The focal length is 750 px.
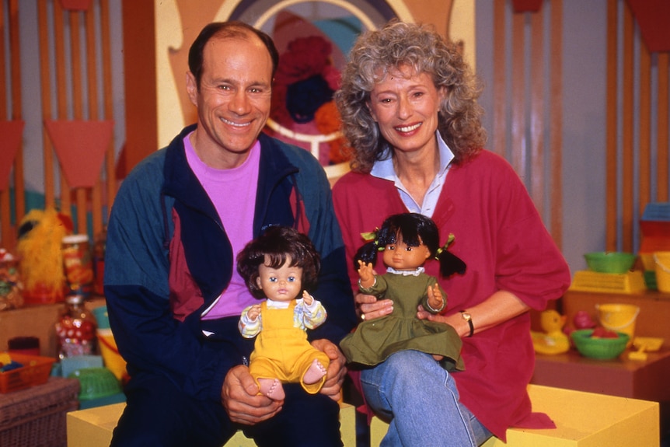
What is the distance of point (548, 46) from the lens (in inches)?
190

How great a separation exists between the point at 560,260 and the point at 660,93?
304 centimetres

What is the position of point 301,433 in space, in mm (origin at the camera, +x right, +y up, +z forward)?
(-78, -495, 1775)

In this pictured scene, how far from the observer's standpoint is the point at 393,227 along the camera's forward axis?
6.42 feet

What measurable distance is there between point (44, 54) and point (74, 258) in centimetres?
114

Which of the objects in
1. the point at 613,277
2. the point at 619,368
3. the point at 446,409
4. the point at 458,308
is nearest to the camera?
the point at 446,409

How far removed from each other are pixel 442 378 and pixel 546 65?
354 cm

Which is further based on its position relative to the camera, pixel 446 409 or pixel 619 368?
pixel 619 368

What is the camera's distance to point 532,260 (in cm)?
205

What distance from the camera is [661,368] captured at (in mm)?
3424

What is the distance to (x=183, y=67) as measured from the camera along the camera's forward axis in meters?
2.83

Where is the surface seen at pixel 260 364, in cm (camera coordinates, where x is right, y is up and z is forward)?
(-18, -34, 180)

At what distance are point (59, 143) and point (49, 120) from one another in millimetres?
123

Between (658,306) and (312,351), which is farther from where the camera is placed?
(658,306)

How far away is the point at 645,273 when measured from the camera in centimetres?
399

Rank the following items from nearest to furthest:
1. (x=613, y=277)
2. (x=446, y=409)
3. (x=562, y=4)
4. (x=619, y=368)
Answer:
1. (x=446, y=409)
2. (x=619, y=368)
3. (x=613, y=277)
4. (x=562, y=4)

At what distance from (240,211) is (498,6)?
3.29m

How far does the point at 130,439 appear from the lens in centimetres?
171

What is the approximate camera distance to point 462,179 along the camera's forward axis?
2113 millimetres

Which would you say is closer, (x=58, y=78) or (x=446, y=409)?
(x=446, y=409)

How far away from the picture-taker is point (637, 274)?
12.9ft

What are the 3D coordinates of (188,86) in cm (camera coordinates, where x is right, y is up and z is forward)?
(-42, 39, 216)

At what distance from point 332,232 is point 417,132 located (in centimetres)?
37
